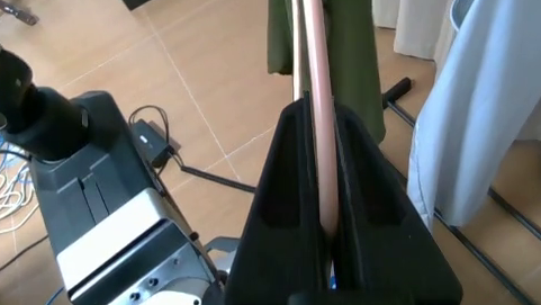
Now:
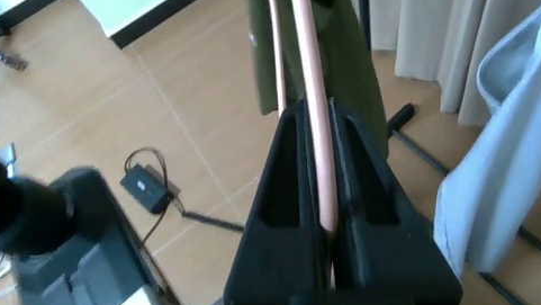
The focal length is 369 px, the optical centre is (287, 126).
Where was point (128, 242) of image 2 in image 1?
[136, 152]
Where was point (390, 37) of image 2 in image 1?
[391, 14]
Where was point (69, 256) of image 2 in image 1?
[82, 161]
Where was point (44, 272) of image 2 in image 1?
[59, 173]
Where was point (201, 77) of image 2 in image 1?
[208, 41]
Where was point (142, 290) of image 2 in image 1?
[146, 192]
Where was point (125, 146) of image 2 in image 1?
[129, 103]
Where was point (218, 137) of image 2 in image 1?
[220, 100]
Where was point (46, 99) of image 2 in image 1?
[55, 54]
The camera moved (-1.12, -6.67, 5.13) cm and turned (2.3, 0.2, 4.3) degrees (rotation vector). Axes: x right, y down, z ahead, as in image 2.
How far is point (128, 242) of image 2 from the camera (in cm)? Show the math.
Same point in image 1: (136, 152)
Lens distortion: small
With the camera's turn undone = (136, 152) rotated by (-2.3, -0.2, -4.3) degrees = (137, 178)
Shift in y = 178 - 242 = -64 px
Pixels from centre = 178 - 126 = 52 px
Depth = (focal length * move down - pixels from centre * move ahead) / shift = (369 * (-6.67) - 52 * 5.13) / (-64) = (-2461.23 - 266.76) / (-64) = -2727.99 / (-64) = 42.6 cm
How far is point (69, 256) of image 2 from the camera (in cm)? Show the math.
Same point in image 1: (82, 161)
Lens distortion: small
With the camera's turn undone = (82, 161) rotated by (-2.3, -0.2, -4.3) degrees = (83, 192)
Shift in y = 192 - 256 = -64 px
Pixels from centre = 192 - 126 = 66 px
Depth = (focal length * move down - pixels from centre * move ahead) / shift = (369 * (-6.67) - 66 * 5.13) / (-64) = (-2461.23 - 338.58) / (-64) = -2799.81 / (-64) = 43.7 cm
